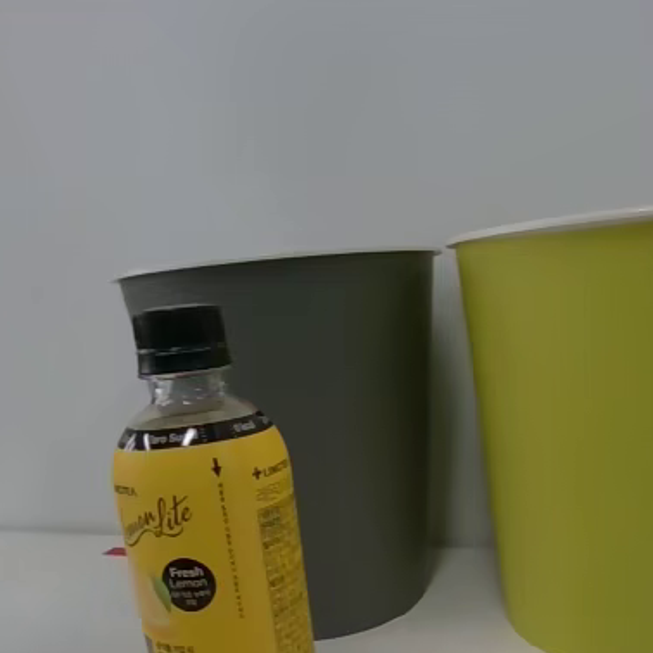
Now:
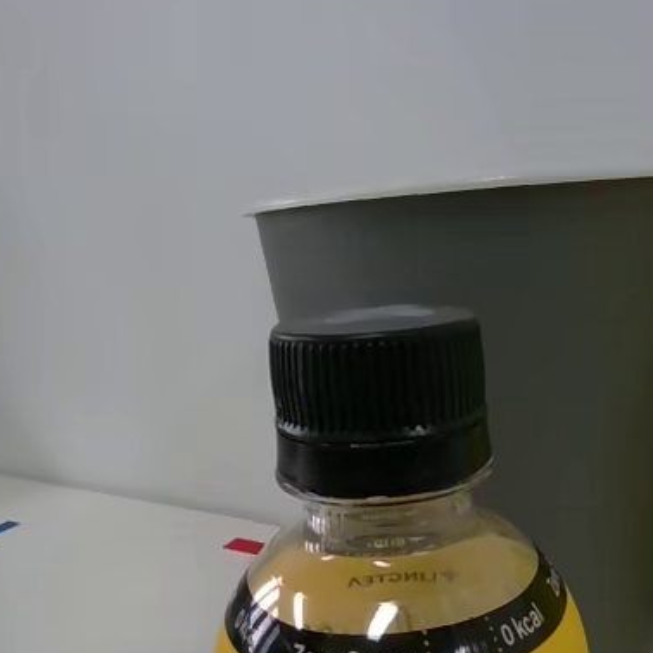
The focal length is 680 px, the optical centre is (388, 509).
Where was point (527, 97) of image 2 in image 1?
[306, 203]
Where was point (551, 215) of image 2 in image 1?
[294, 275]
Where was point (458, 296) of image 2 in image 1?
[246, 323]
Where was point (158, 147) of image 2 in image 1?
[32, 235]
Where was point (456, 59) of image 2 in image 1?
[256, 178]
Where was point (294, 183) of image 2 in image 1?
[145, 262]
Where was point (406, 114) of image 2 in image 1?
[225, 213]
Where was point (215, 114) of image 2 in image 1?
[79, 211]
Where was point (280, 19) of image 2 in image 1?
[128, 147]
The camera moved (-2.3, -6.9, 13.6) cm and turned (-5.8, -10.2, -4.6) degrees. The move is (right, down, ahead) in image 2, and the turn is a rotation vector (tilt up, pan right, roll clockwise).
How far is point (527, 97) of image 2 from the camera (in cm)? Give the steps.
Match in image 1: (306, 203)
Lens distortion: small
Without the rotation = (306, 203) rotated by (5.8, 10.2, 4.6) degrees = (455, 116)
Disparity in x = 455 − 527 = -72 px
Pixels from centre = 455 − 388 = 67 px
Depth = (focal length × move right − pixels from centre × move ahead) / disparity = (680 × (-2.3) − 67 × 13.6) / (-72) = (-1564 − 911.2) / (-72) = -2475.2 / (-72) = 34.4 cm
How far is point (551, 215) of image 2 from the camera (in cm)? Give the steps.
Match in image 1: (294, 275)
Lens distortion: small
Without the rotation = (294, 275) rotated by (5.8, 10.2, 4.6) degrees = (437, 194)
Disparity in x = 437 − 551 = -114 px
Pixels from centre = 437 − 388 = 49 px
Depth = (focal length × move right − pixels from centre × move ahead) / disparity = (680 × (-2.3) − 49 × 13.6) / (-114) = (-1564 − 666.4) / (-114) = -2230.4 / (-114) = 19.6 cm
